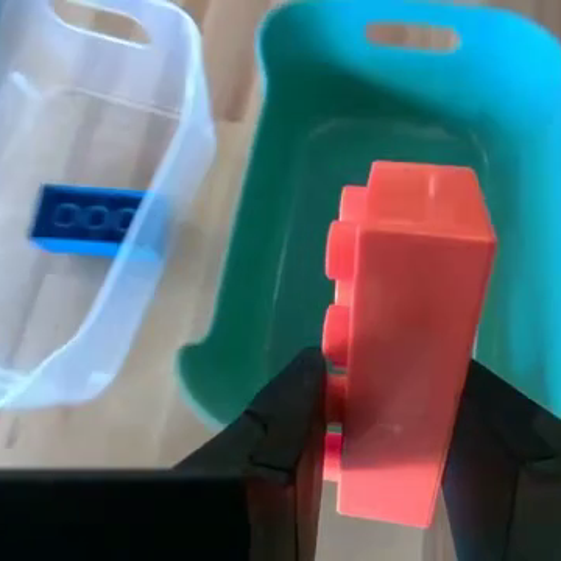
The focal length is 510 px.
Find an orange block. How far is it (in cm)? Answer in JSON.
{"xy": [410, 254], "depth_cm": 7.0}
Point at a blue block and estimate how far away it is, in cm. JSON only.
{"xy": [84, 215], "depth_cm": 26.5}
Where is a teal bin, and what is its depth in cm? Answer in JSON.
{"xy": [465, 103], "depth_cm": 27.7}
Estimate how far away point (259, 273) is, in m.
0.259
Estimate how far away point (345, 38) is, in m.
0.252
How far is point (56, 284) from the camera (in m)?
0.274
